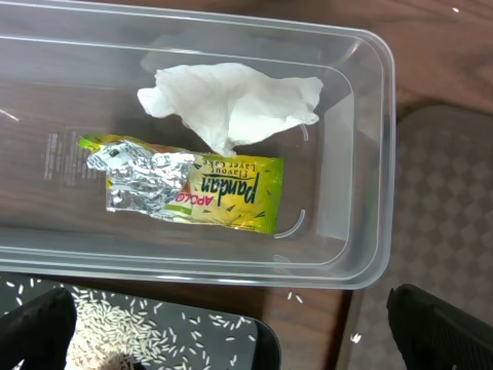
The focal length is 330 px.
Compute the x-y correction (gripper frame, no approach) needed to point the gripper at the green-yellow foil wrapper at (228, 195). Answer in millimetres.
It's 3 mm left and 40 mm down in the gripper's frame.
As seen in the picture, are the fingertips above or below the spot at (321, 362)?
In the picture, the fingertips are above the spot at (321, 362).
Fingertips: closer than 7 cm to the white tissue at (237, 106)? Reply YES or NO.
NO
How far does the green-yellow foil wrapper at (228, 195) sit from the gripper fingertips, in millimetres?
That's about 149 mm.
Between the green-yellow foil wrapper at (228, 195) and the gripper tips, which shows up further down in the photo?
The gripper tips are further down in the photo.
